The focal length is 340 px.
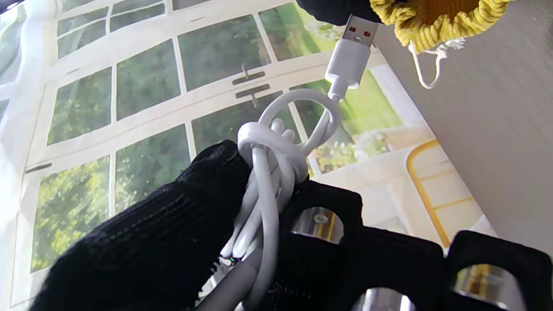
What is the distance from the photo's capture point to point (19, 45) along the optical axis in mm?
886

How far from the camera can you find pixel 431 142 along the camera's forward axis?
1.763 feet

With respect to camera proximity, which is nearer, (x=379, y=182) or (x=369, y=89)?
(x=379, y=182)

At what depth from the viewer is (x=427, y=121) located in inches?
21.76

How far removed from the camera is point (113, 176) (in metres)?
0.610

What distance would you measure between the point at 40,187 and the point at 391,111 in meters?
0.663

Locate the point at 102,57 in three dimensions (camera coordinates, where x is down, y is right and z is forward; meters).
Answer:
(-0.226, -0.404, 0.784)

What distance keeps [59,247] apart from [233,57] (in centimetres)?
47.2

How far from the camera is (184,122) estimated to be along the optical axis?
2.084 feet

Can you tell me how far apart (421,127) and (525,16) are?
11.67 inches

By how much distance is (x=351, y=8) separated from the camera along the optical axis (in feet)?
0.851

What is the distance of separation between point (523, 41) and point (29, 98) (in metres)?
0.916

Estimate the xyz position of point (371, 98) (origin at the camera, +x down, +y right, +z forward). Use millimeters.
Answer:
(-102, 171, 603)

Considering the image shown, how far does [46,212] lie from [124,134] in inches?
7.63

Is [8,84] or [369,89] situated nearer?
[369,89]

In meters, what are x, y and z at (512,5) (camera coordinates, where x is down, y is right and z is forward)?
(-0.125, 0.197, 0.278)

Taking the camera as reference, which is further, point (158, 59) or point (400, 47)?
point (158, 59)

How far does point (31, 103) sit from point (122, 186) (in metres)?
0.370

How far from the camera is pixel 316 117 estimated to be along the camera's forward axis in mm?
594

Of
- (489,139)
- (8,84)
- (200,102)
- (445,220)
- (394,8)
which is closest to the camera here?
(394,8)

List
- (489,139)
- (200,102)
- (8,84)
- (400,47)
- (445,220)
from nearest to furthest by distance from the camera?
(489,139) < (445,220) < (400,47) < (200,102) < (8,84)

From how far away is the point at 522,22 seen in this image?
0.273 m

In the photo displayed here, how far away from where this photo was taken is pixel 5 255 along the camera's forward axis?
0.583 meters
